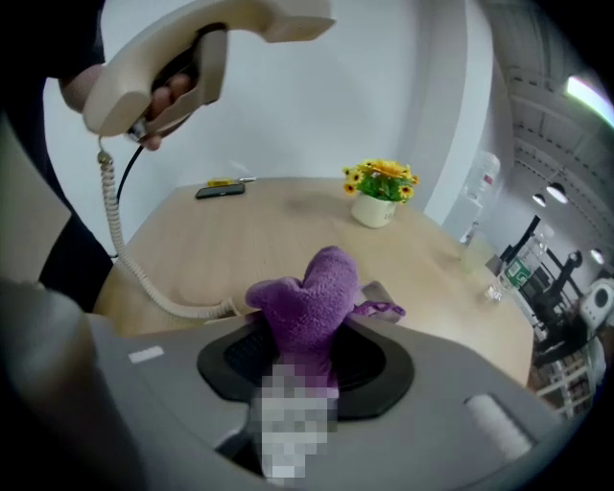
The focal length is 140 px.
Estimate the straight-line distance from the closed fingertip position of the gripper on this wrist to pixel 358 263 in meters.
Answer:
0.196

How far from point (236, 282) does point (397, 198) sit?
0.393 m

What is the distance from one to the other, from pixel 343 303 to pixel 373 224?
13.39 inches

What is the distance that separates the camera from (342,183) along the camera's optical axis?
25.48 inches

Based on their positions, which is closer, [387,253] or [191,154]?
[387,253]

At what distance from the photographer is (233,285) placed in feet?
0.676

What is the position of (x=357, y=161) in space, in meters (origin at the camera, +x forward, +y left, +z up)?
(0.715, -0.268, 0.439)

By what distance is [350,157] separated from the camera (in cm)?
68.8

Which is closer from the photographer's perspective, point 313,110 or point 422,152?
point 313,110

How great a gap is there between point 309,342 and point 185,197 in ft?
1.957

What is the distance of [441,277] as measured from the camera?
0.260 metres

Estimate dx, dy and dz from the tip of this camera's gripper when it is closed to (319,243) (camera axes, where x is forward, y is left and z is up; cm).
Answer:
(19.8, -3.1, 5.0)

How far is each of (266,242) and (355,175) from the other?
245 mm

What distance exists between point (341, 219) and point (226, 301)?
0.328 m

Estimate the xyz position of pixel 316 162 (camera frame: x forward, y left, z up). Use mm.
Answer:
(649, -37, 381)

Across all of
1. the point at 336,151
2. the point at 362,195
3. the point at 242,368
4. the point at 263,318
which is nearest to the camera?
the point at 242,368

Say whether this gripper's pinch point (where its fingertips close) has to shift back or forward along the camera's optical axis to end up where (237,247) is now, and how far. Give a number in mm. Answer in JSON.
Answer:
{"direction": "forward", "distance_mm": 161}

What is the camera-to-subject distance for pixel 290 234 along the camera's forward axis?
12.41 inches

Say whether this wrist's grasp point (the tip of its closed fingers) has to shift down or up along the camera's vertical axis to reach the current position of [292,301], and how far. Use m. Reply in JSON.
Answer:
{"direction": "up", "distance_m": 0.022}

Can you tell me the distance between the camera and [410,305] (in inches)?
8.20

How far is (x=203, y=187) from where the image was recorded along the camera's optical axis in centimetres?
48.2

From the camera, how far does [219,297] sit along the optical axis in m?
0.186

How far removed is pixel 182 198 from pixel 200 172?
0.157 metres

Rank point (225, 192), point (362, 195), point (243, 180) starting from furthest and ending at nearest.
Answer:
point (243, 180)
point (225, 192)
point (362, 195)

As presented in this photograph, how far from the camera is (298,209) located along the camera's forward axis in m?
0.403

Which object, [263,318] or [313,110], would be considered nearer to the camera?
[263,318]

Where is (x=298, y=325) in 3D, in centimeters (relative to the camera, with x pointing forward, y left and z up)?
(7.1, 0.5, -4.5)
